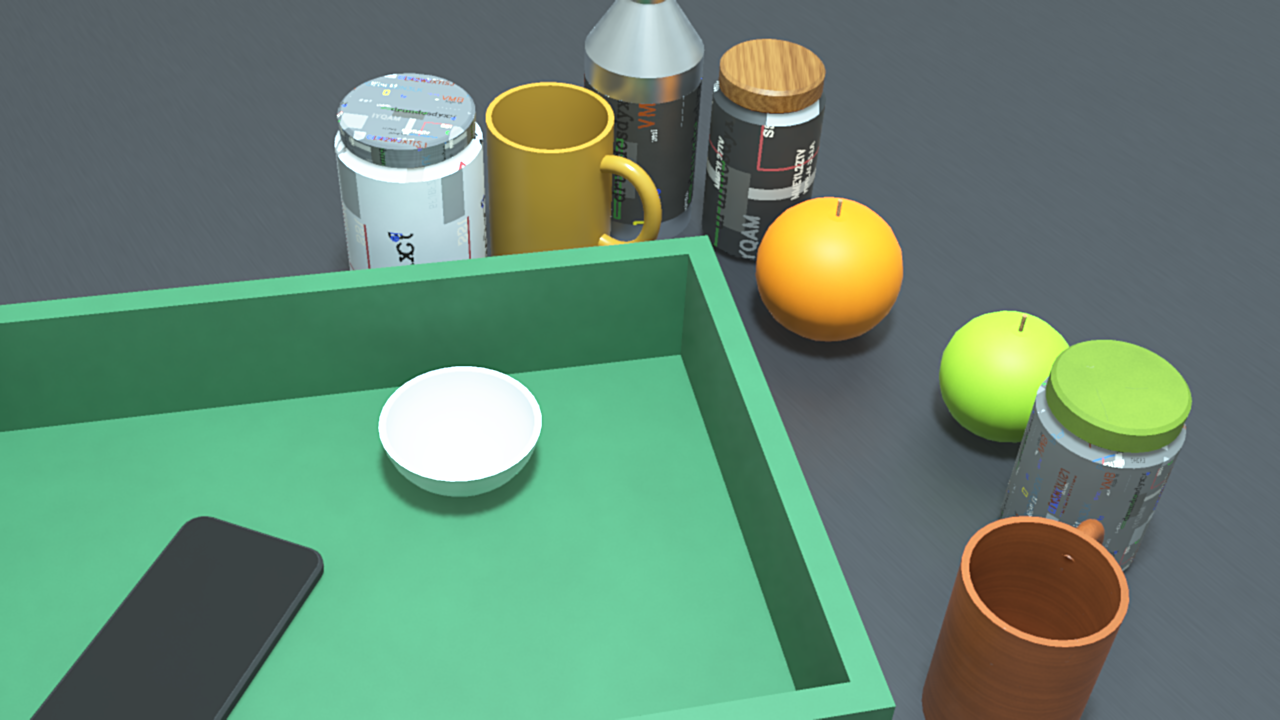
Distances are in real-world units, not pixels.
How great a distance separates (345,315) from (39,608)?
0.200 m

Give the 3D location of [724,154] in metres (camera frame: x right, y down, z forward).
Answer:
(0.049, -0.119, 0.829)

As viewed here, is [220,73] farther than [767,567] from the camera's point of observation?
Yes

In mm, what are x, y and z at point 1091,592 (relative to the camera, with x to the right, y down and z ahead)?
(190, 98, 605)

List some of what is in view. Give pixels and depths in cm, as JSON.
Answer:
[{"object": "jar", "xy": [761, 141], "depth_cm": 81.0}]

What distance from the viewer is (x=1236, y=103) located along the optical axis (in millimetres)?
1031

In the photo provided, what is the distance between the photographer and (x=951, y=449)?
762mm

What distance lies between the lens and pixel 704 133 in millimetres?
975

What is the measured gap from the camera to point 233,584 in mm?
663

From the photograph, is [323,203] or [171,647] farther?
[323,203]

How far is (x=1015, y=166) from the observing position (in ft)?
3.152

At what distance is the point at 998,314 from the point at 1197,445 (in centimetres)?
13.4

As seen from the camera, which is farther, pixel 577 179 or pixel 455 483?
pixel 577 179

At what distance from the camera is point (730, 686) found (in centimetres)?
64.3

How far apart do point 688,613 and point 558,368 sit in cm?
17.9

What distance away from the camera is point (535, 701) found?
0.633m

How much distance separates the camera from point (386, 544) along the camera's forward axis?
2.280 ft

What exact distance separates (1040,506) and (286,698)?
1.166ft
